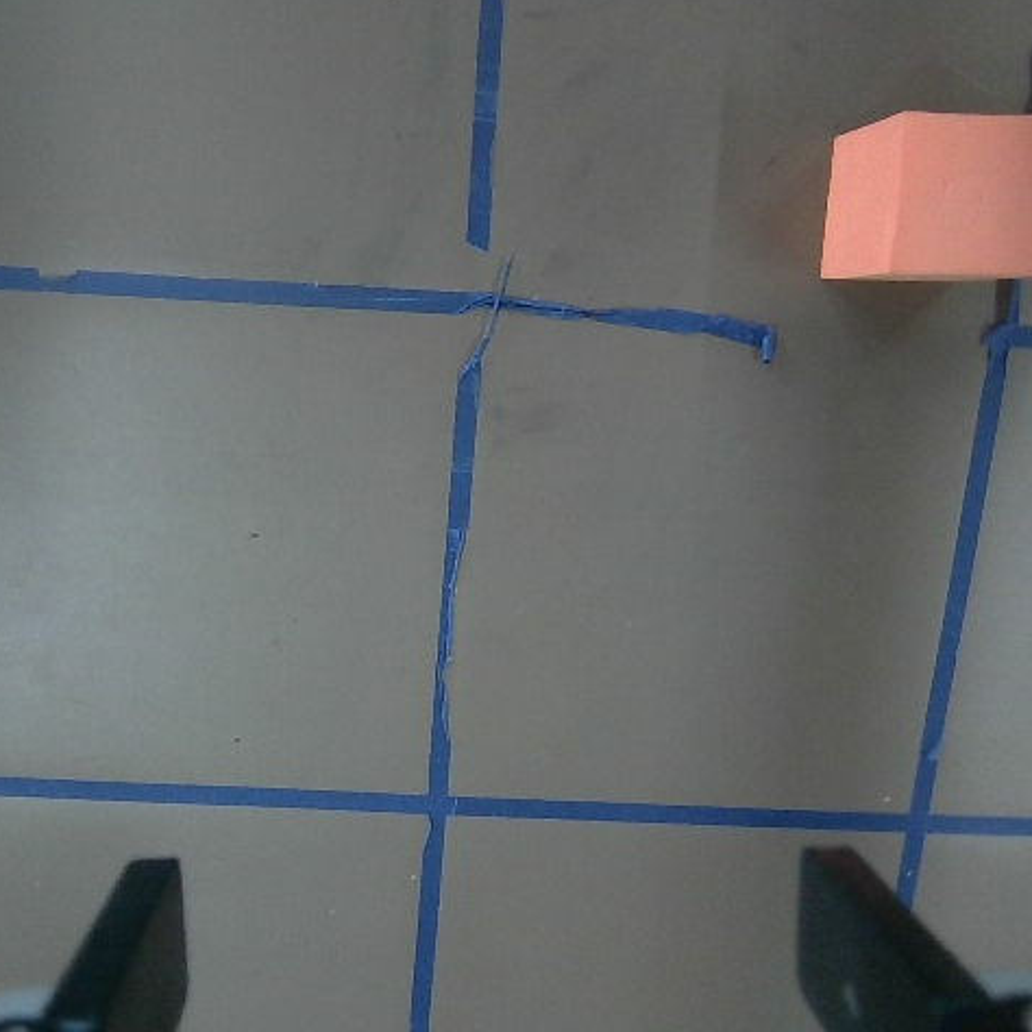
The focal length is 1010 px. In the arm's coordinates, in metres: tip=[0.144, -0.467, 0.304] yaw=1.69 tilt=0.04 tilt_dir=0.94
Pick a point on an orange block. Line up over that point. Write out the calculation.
Orange block: pixel (939, 194)
Where the gripper would land: (421, 553)
Gap right in the picture ~ 0.194 m
Gap up in the picture ~ 0.144 m
Picture right, in the arm's axes = (cos(yaw), sin(yaw)) = (cos(1.69), sin(1.69)) = (-0.119, 0.993)
Picture up, in the arm's axes = (-sin(yaw), cos(yaw)) = (-0.993, -0.119)
Move = gap right * picture right + gap up * picture up = 0.194 * (-0.119, 0.993) + 0.144 * (-0.993, -0.119) = (-0.166, 0.176) m
Target = tip + move = (0.144, -0.467) + (-0.166, 0.176) = (-0.022, -0.291) m
Distance to move = sqrt((-0.166)**2 + 0.176**2) = 0.242 m
Lined up before the move (within 0.02 m)? 0.242 >= 0.02, so no
